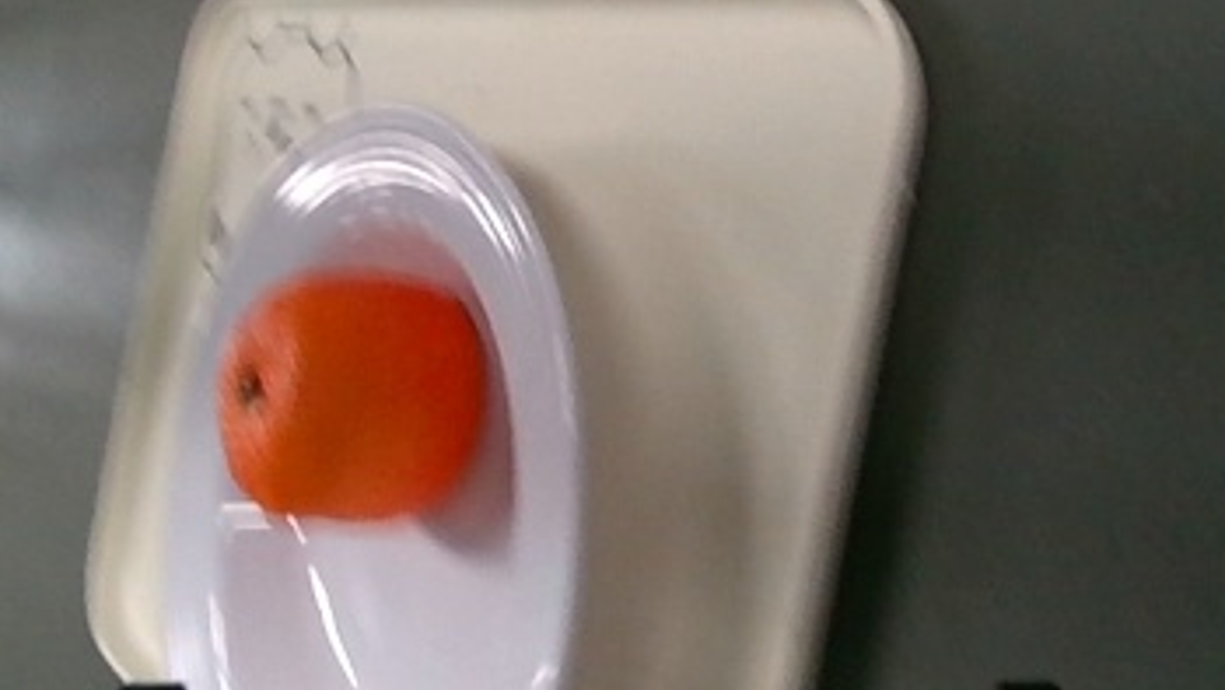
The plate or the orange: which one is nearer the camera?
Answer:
The orange
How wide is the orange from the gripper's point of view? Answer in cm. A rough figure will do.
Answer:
Approx. 7 centimetres
